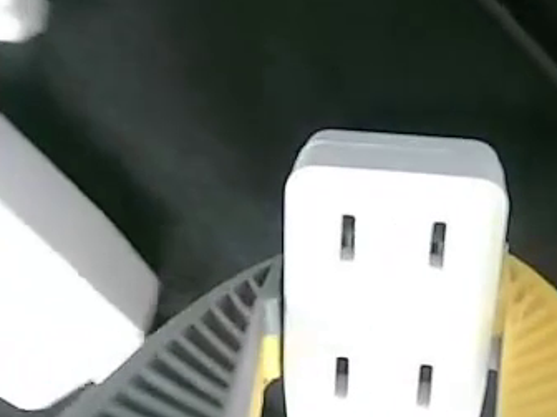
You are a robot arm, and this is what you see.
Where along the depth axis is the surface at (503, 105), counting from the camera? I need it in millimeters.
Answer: 115 millimeters.
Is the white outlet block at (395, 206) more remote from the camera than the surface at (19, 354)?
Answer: No.
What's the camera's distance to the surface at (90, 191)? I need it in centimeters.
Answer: 12.7 centimeters.
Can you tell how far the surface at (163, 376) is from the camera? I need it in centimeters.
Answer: 10.0 centimeters.
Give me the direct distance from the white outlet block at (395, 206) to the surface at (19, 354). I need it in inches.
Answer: 2.6 inches.
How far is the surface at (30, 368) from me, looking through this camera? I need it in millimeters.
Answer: 129 millimeters.
